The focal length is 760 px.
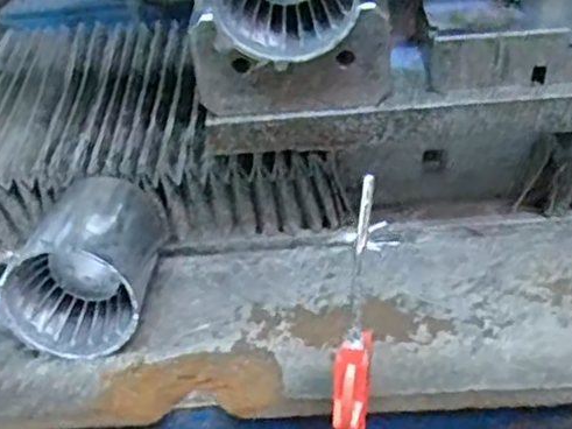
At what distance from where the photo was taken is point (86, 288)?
1.901 feet

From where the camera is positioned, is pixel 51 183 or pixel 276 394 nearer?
pixel 276 394

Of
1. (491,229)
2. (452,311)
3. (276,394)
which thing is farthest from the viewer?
(491,229)

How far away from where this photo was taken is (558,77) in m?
0.515

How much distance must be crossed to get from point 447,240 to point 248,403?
22.6cm

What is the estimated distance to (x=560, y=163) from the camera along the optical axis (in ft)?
1.975

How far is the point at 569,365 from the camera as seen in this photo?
0.494 m

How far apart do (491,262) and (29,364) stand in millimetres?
351

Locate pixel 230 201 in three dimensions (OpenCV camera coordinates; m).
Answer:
(-0.046, -0.011, 0.623)

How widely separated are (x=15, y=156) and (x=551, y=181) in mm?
434

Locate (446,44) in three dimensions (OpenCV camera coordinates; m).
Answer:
(0.107, -0.113, 0.504)

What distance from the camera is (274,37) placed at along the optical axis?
0.500m

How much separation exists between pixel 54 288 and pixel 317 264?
0.669 ft

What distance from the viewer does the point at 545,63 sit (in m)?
0.511

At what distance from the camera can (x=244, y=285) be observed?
0.600m

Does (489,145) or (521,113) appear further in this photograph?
(489,145)

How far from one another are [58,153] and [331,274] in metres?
0.240

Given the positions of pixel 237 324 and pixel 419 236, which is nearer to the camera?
pixel 237 324

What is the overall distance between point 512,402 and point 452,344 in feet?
0.184

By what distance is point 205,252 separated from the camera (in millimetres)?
640

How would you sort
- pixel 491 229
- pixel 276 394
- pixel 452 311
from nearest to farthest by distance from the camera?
pixel 276 394
pixel 452 311
pixel 491 229

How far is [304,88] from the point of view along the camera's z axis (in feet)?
1.684

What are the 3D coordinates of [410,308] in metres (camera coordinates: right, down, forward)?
(0.092, 0.069, 0.557)
